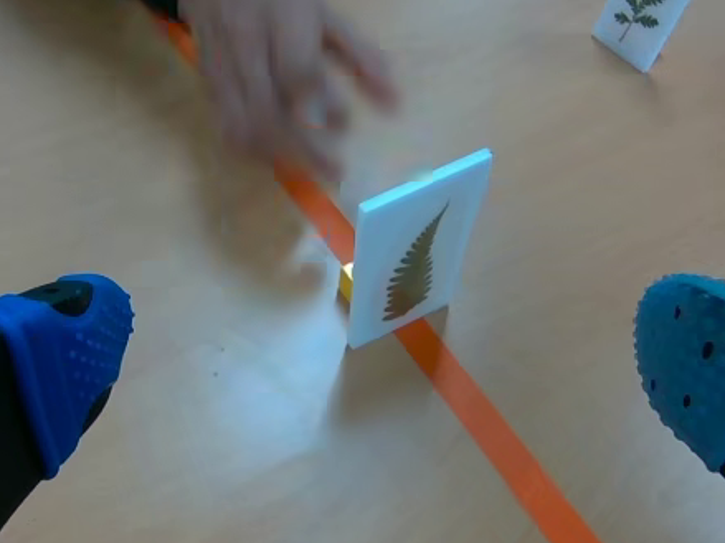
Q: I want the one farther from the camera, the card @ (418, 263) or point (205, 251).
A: The farther one is point (205, 251).
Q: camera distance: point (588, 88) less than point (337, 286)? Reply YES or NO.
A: NO
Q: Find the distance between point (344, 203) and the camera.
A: 37.2 centimeters, roughly.
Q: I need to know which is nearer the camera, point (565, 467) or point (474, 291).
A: Point (565, 467), by the look of it.
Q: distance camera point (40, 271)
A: I'd estimate 32.3 centimeters.
